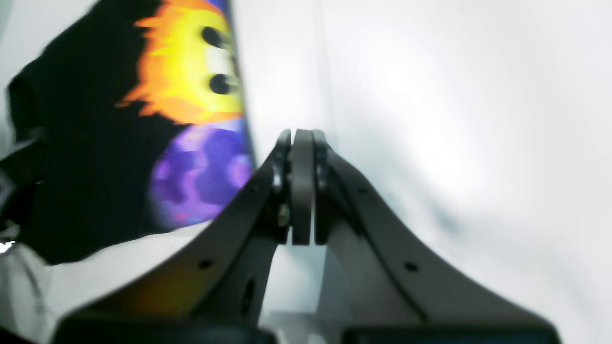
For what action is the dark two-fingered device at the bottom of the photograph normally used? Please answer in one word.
Grasping

how much behind the spot at pixel <327, 277> is the T-shirt at <95, 158>
Give it in cm. Answer in a sentence.
The T-shirt at <95, 158> is farther from the camera than the spot at pixel <327, 277> by 4.9cm.

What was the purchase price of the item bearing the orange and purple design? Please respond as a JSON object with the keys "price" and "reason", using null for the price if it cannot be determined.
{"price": null, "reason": "The price cannot be determined from the photograph."}

How far from the T-shirt at <95, 158> is the spot at pixel <569, 248> in cm? Reply in plain English.
Straight-line distance, the spot at pixel <569, 248> to the T-shirt at <95, 158>: 34.6cm.

Taking 5cm as the threshold, is the spot at pixel <242, 249> beyond it from the camera? (Y/N)
Y

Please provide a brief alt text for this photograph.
Gripper above a black item with a cartoon print

Report the point-to-point distance between the spot at pixel <94, 103> and the spot at pixel <139, 146>. Give it in cm. Answer in a sentence.
The distance separating the spot at pixel <94, 103> and the spot at pixel <139, 146> is roughly 6.9cm.

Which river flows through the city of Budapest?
The Danube

